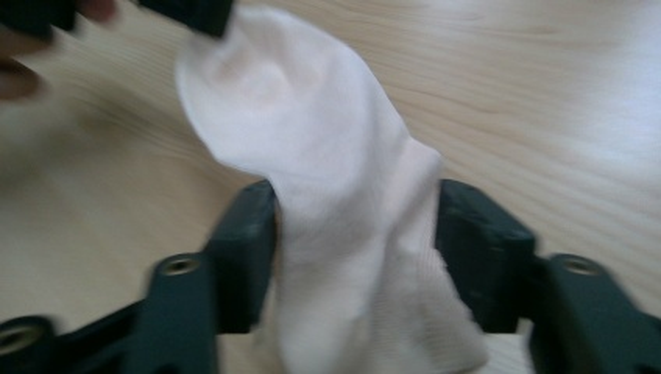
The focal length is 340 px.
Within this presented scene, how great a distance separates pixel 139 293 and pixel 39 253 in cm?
7.7

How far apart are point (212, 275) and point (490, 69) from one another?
0.666 ft

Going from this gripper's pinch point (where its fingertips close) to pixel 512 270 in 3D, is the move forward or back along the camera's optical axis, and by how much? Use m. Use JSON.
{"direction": "back", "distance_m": 0.045}

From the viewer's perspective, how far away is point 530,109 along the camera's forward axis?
0.585 ft

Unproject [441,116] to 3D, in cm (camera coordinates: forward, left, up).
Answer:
(18.8, -6.3, 4.0)

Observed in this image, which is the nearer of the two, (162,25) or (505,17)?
(505,17)

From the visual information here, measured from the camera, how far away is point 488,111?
184 millimetres

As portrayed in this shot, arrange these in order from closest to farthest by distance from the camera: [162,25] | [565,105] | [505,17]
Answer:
1. [565,105]
2. [505,17]
3. [162,25]

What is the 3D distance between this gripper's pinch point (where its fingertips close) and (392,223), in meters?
0.02

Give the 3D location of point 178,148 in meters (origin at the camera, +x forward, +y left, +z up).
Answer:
(0.216, 0.096, 0.025)

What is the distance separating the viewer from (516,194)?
15.0 centimetres

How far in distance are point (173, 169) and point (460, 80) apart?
18.2 cm

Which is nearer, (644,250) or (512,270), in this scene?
(512,270)

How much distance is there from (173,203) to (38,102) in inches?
8.37

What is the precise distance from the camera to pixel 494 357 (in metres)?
0.10

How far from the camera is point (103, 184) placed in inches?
8.20

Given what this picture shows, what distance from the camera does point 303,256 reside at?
0.11 meters

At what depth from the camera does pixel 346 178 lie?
112mm

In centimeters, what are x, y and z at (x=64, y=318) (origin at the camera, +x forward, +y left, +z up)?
(15.6, 12.3, -6.1)

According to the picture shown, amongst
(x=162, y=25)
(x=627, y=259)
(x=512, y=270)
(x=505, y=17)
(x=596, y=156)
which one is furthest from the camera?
(x=162, y=25)

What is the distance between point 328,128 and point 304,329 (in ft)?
0.24

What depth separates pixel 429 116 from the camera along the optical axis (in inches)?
7.50

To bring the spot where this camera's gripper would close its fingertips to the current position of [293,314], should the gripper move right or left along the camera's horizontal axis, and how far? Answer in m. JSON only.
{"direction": "left", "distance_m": 0.020}

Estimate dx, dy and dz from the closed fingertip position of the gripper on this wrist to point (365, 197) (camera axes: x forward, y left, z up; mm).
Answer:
(4, -3, 5)

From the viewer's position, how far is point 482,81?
0.652 ft

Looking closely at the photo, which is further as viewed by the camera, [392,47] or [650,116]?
[392,47]
